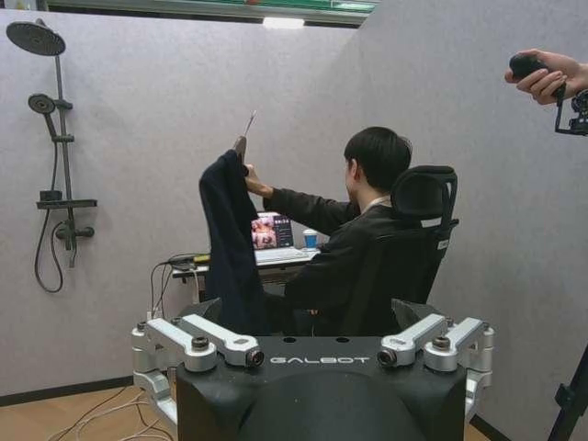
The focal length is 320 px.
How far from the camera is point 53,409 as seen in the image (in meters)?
1.563

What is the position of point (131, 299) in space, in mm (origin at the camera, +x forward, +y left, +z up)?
(1705, 870, -433)

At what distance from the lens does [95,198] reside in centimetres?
165.8

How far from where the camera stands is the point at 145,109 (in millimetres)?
1708

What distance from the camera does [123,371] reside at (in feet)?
5.583

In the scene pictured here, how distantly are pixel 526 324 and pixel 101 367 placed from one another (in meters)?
1.963

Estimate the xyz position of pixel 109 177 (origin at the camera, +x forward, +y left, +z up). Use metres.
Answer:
(1.672, 0.971, 0.222)

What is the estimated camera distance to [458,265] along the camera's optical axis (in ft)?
4.199

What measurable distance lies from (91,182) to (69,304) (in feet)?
2.140

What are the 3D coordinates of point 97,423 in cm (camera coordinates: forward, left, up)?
(145.4, 90.6, -95.2)

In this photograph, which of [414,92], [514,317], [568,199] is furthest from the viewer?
[414,92]

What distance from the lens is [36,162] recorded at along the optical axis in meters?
1.590

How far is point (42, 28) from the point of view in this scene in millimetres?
1303

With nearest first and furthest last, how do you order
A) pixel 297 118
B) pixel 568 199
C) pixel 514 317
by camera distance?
1. pixel 568 199
2. pixel 514 317
3. pixel 297 118

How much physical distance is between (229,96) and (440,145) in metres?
1.167

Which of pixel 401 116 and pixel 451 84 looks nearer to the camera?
pixel 451 84

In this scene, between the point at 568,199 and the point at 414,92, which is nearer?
the point at 568,199

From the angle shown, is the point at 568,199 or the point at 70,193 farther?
the point at 70,193

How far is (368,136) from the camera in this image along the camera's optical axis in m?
0.935

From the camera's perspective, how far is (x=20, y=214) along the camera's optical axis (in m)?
1.578

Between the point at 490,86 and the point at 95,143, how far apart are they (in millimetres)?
1824

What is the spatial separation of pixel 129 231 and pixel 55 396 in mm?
937

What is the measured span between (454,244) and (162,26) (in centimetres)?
185.8
